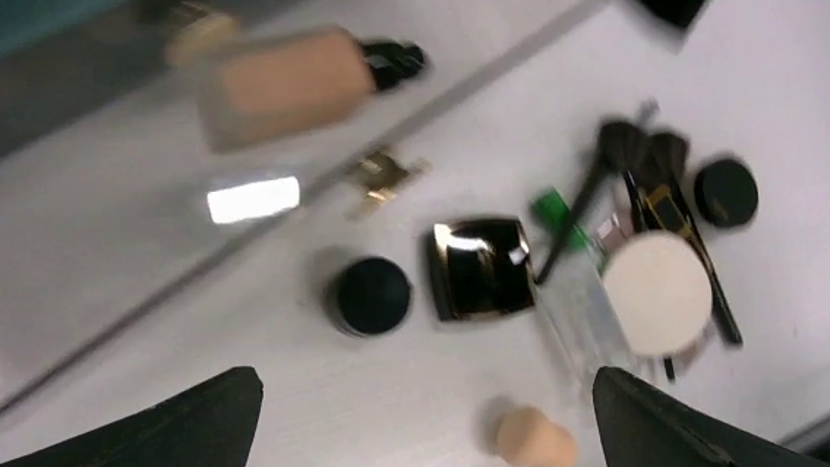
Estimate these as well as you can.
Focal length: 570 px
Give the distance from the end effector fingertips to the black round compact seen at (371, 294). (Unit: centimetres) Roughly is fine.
The fingertips are 18 centimetres from the black round compact seen at (371, 294).
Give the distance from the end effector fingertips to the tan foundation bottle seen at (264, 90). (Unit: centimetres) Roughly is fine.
The fingertips are 14 centimetres from the tan foundation bottle seen at (264, 90).
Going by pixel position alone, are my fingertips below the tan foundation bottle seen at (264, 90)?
Yes.
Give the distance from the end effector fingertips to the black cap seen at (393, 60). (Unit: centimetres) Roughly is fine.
The fingertips are 16 centimetres from the black cap seen at (393, 60).
